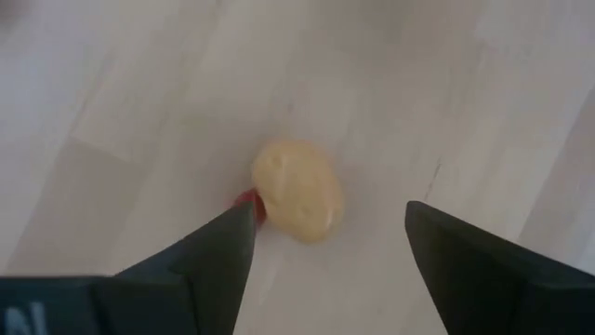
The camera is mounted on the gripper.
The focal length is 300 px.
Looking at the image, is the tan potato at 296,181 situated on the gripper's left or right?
Left.
